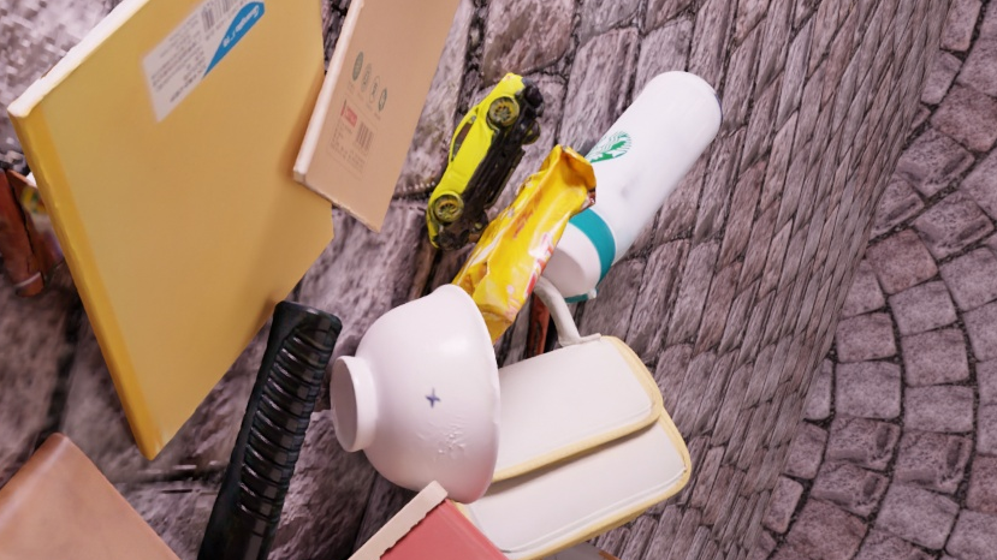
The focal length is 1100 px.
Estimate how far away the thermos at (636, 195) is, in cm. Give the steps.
Edges: (699, 76), (545, 280)
Actual size parallel to the image plane ≈ 18.1 cm
Apparent size = sqrt((699 - 545)^2 + (280 - 76)^2) = 256 px
Distance from the camera = focal length * actual size / apparent size = 1100 * 18.1 / 256 = 77.8 cm
